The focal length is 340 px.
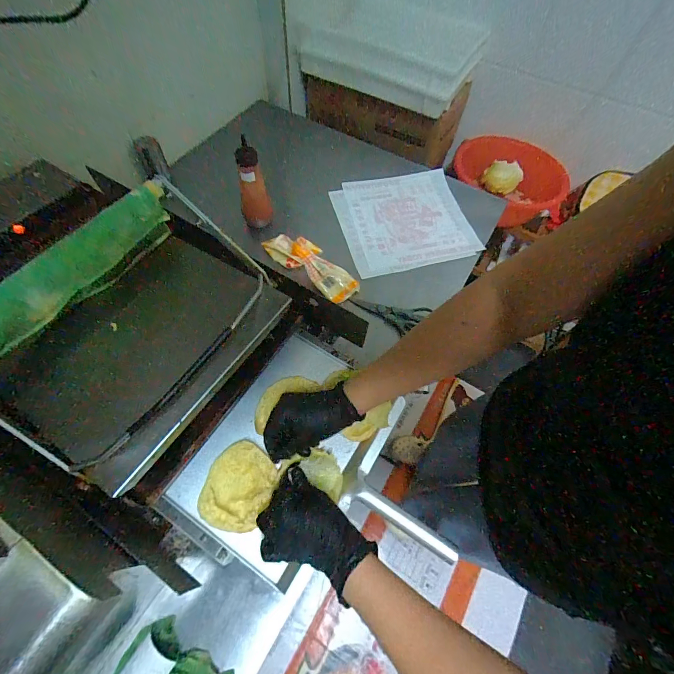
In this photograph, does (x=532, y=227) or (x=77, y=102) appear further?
(x=532, y=227)

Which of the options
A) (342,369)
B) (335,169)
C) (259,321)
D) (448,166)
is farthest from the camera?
(448,166)

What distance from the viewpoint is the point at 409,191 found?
865 mm

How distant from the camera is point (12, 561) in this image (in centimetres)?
25.6

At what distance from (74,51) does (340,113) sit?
24.34 inches

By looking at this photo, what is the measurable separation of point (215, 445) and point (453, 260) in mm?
606

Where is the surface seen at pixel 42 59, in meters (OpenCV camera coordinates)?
(-0.591, -0.556, 0.675)

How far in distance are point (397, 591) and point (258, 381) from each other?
327 millimetres

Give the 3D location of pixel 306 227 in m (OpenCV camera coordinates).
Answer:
(-0.077, -0.280, 0.857)

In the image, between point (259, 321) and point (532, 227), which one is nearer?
point (259, 321)

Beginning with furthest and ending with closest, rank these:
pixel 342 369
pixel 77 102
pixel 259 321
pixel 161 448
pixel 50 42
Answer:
pixel 77 102 → pixel 50 42 → pixel 342 369 → pixel 259 321 → pixel 161 448

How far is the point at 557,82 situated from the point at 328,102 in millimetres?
621

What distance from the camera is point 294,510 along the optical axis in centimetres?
39.8

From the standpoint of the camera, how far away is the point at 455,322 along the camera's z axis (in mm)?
383

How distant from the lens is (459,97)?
0.917 m

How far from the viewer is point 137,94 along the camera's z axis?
0.692 metres

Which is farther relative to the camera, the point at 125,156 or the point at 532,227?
the point at 532,227

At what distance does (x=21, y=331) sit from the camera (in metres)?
0.422

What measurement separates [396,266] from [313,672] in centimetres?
118.0

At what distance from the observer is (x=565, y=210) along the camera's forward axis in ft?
3.314

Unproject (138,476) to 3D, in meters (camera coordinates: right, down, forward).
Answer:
(-0.219, 0.154, 0.372)

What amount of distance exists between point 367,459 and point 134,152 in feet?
2.957

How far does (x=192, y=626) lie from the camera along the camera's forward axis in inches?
17.26
